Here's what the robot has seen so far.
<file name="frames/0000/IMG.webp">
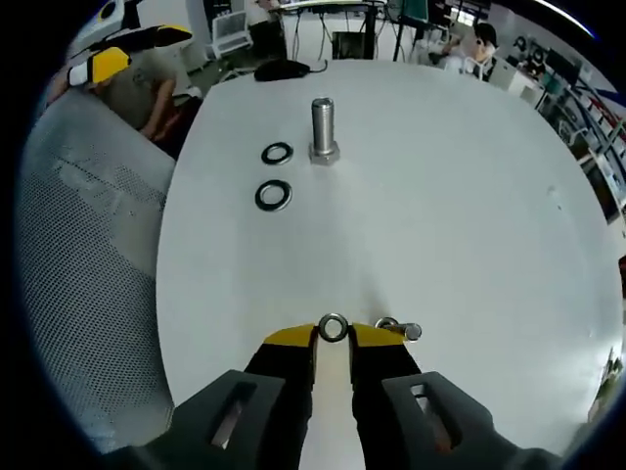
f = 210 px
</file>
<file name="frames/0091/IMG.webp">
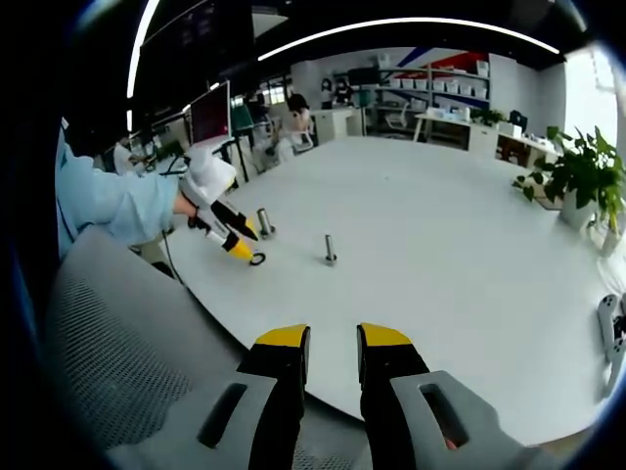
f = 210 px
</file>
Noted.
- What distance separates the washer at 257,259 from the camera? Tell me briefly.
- Maybe 0.390 m.
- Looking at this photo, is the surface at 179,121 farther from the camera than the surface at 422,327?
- Yes.
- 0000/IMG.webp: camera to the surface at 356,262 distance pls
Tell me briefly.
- About 0.158 m.
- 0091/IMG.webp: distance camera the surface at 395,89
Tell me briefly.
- Somewhere near 4.243 m.
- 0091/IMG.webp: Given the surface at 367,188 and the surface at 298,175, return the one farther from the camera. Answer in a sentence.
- The surface at 298,175 sits farther back.
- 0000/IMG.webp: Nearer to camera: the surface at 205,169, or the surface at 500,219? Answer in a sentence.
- The surface at 500,219 is in front.
